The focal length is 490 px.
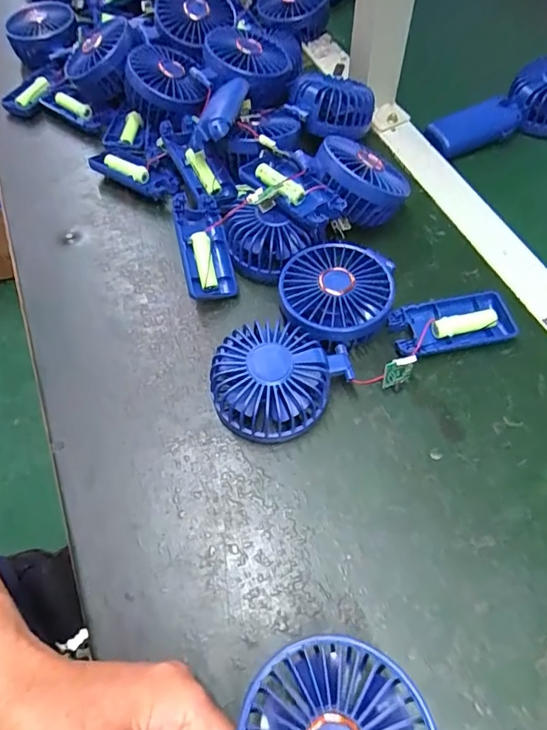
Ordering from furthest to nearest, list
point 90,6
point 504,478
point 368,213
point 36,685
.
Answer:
point 90,6, point 368,213, point 504,478, point 36,685

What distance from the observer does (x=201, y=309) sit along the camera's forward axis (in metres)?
0.424

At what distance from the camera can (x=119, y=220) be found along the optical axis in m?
0.477

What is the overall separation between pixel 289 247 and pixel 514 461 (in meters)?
0.238

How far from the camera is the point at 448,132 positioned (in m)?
0.544

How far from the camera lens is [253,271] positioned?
424mm

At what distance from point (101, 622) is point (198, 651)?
64 mm

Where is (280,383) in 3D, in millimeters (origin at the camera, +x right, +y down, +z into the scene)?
(4, 13, 339)

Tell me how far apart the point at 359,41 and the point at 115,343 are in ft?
1.314

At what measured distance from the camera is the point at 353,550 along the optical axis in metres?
0.328

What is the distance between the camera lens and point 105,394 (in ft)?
1.265

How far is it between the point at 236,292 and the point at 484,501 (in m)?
0.247

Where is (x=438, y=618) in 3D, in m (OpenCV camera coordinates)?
(0.100, 0.154, 0.309)

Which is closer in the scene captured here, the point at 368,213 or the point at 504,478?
the point at 504,478

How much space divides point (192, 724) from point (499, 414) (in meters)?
0.284

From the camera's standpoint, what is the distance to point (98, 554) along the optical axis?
0.329 meters

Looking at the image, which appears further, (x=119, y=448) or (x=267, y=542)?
(x=119, y=448)

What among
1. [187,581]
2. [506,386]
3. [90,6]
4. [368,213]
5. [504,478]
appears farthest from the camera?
[90,6]

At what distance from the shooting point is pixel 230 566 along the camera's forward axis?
0.322 m

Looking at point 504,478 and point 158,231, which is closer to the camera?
point 504,478

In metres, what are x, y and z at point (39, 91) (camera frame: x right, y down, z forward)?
(-0.275, -0.320, 0.559)

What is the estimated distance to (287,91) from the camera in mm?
506

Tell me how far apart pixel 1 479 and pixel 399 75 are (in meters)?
1.140
